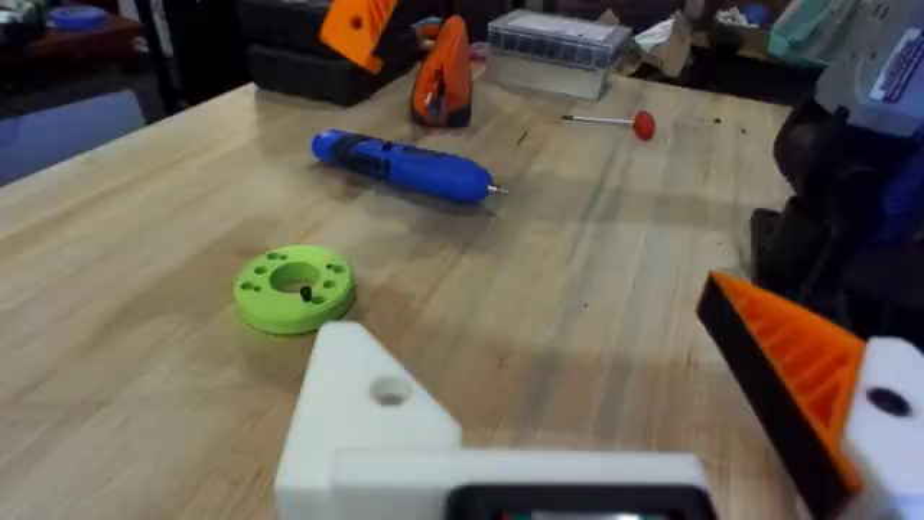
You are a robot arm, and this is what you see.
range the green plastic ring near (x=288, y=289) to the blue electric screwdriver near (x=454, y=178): 19.5cm.
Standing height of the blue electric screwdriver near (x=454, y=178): 4.3cm.
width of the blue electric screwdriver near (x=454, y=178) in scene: 4.1cm.
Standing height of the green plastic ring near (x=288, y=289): 2.9cm.
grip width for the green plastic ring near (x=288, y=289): 8.7cm.
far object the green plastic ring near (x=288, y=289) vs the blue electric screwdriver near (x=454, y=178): The blue electric screwdriver.
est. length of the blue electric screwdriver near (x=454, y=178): 21.8cm.
